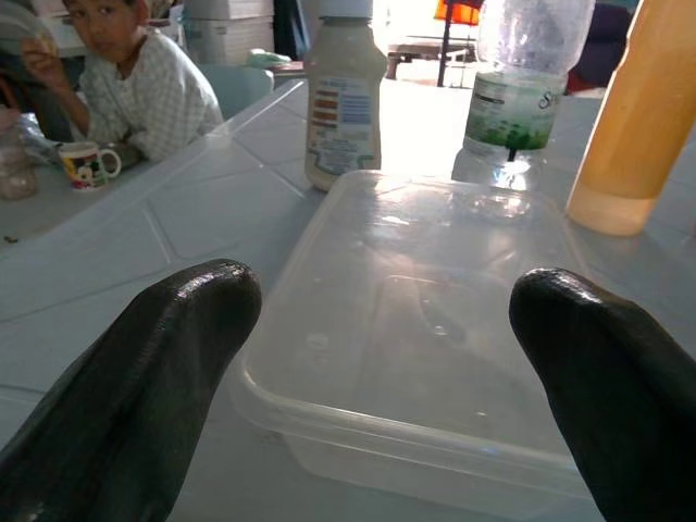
| straight-line distance the person near x=140, y=87 to the spot at x=125, y=90 | 39 millimetres |
| the person near x=140, y=87 distance from viewpoint | 1077 millimetres |
| closer to camera (the spot at x=243, y=143 vs the spot at x=523, y=131) | The spot at x=523, y=131 |
| dist the spot at x=585, y=398 to the spot at x=462, y=268 | 181 millimetres |
| the spot at x=125, y=90 camera depth | 1079 millimetres |
| the spot at x=585, y=398 depth estimate | 76 millimetres |
| the spot at x=523, y=131 / the spot at x=396, y=289 distance | 145 millimetres |
| camera-to-spot at x=462, y=268 distance | 254 millimetres |
